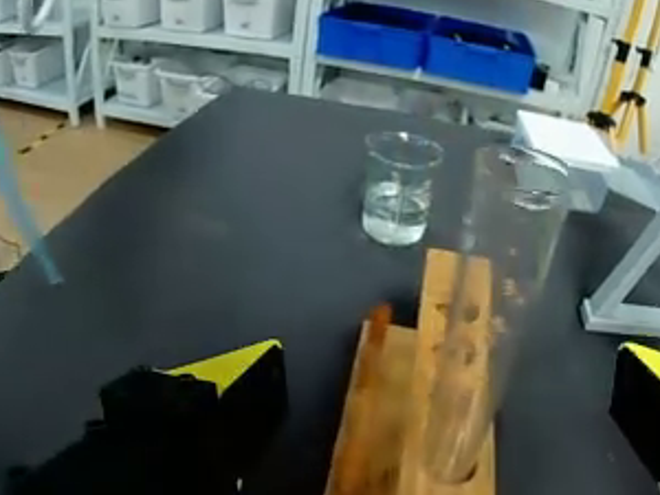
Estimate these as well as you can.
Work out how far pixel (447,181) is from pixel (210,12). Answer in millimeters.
1775 millimeters

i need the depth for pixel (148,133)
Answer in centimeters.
225.3 centimeters

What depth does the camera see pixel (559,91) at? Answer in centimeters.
165.4 centimeters

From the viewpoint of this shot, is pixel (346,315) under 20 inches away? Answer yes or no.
yes

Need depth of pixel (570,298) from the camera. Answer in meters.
0.357 meters

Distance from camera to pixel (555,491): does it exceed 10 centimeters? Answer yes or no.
yes

